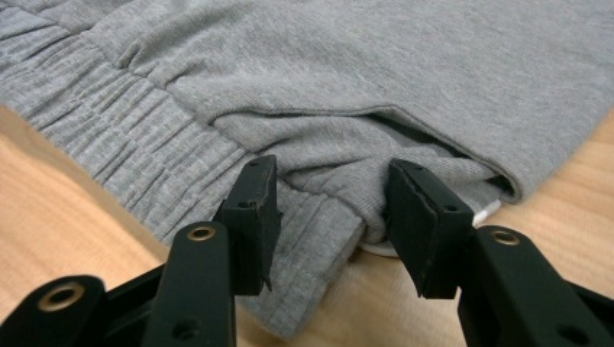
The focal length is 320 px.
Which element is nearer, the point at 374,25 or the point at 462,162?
the point at 462,162

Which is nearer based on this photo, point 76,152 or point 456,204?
point 456,204

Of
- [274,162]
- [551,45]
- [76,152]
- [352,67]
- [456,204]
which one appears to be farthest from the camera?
[551,45]

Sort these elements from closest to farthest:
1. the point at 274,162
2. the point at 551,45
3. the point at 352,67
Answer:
1. the point at 274,162
2. the point at 352,67
3. the point at 551,45

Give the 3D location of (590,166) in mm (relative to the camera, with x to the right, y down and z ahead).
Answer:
(131, -3, 145)

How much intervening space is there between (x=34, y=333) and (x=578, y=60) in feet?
0.725

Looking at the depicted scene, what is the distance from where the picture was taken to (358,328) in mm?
122

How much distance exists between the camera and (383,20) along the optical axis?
16.9 cm

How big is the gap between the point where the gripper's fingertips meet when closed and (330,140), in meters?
0.018

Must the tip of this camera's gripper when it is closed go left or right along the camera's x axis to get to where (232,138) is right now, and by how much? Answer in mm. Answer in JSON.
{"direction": "left", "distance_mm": 37}

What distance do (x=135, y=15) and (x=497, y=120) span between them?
0.183 meters

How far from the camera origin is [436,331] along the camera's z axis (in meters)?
0.120

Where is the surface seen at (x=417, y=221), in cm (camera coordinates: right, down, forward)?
(2.8, 1.2, 7.8)

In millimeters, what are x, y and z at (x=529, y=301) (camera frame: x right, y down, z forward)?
(36, 21, 51)

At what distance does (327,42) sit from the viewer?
0.478 ft

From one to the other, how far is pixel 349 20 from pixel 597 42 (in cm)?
12.8

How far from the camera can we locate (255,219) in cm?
7.1

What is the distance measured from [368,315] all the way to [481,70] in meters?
0.123

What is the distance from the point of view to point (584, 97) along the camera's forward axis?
14.0cm

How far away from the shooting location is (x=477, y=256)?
6.5 centimetres

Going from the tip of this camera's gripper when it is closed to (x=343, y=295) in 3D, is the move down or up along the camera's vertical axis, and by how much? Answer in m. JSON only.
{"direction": "down", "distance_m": 0.043}

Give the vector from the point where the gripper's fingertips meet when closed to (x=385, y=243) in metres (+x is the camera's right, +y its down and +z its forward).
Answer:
(0.020, 0.019, 0.004)

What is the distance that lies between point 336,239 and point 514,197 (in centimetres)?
6.9

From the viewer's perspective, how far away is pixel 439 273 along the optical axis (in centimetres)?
7.4

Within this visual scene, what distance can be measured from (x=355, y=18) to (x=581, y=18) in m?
0.124

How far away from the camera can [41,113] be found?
4.97 inches

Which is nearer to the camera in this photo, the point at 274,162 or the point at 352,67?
the point at 274,162
